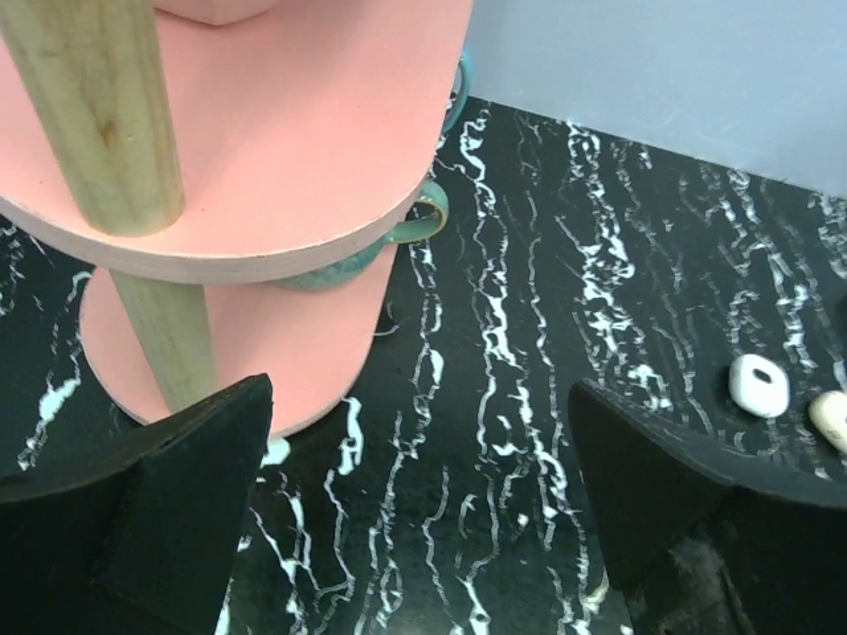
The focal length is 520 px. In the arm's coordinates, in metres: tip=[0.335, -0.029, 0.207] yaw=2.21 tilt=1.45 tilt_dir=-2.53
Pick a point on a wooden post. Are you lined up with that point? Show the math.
Wooden post: pixel (84, 53)
Where the gripper would land if lowered vertically: (338, 527)
Gap right in the image ≈ -0.088 m
Gap up in the image ≈ 0.038 m
Image right, in the arm's axes = (cos(yaw), sin(yaw)) = (cos(2.21), sin(2.21)) = (-0.597, 0.803)
Image up, in the arm's axes = (-sin(yaw), cos(yaw)) = (-0.803, -0.597)
Move = gap right * image right + gap up * image up = -0.088 * (-0.597, 0.803) + 0.038 * (-0.803, -0.597) = (0.022, -0.093) m
Goal = tip + move = (0.335, -0.029) + (0.022, -0.093) = (0.357, -0.122) m
Distance to move = sqrt(0.022^2 + (-0.093)^2) = 0.096 m
Lined up (within 0.02 m)? 0.096 >= 0.02, so no
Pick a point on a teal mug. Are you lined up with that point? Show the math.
Teal mug: pixel (416, 230)
Where the gripper would land if lowered vertically: (338, 527)
Gap right in the image ≈ 0.027 m
Gap up in the image ≈ 0.186 m
Image right, in the arm's axes = (cos(yaw), sin(yaw)) = (cos(2.21), sin(2.21)) = (-0.597, 0.803)
Image up, in the arm's axes = (-sin(yaw), cos(yaw)) = (-0.803, -0.597)
Move = gap right * image right + gap up * image up = 0.027 * (-0.597, 0.803) + 0.186 * (-0.803, -0.597) = (-0.165, -0.089) m
Goal = tip + move = (0.335, -0.029) + (-0.165, -0.089) = (0.170, -0.118) m
Distance to move = sqrt((-0.165)^2 + (-0.089)^2) = 0.187 m
Lined up (within 0.02 m)? 0.187 >= 0.02, so no
